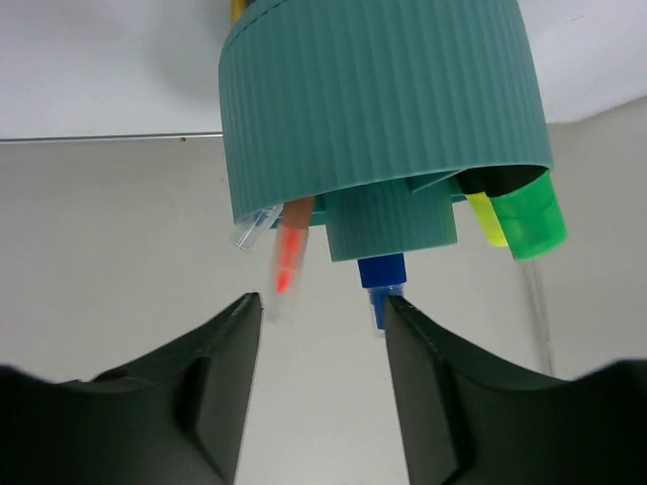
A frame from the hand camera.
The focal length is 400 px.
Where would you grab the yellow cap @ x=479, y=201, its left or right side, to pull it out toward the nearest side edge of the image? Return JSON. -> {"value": "right"}
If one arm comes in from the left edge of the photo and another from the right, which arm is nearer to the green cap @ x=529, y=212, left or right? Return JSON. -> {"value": "right"}
